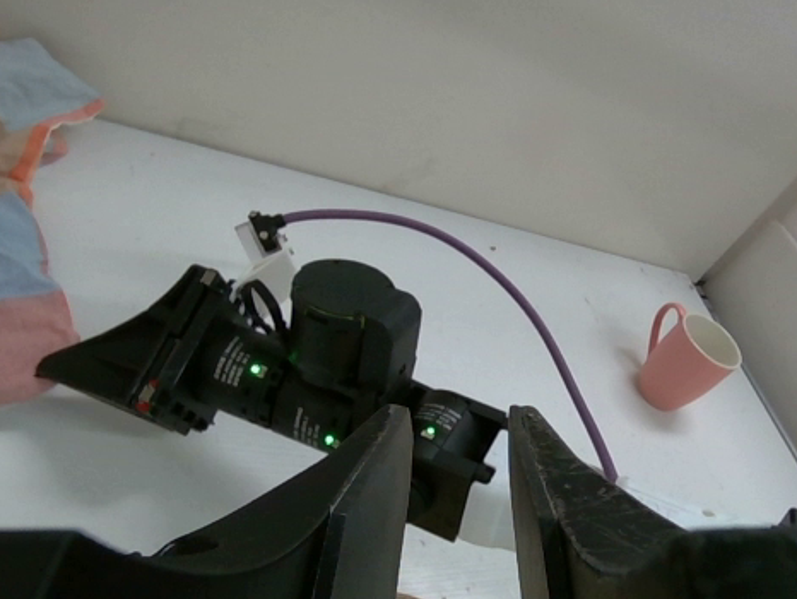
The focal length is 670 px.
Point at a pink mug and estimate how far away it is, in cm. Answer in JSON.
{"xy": [695, 356], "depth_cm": 72.8}
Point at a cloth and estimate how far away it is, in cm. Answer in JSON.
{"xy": [0, 94], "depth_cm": 53.4}
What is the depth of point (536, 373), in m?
0.725
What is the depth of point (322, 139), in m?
0.728
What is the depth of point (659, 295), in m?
0.981
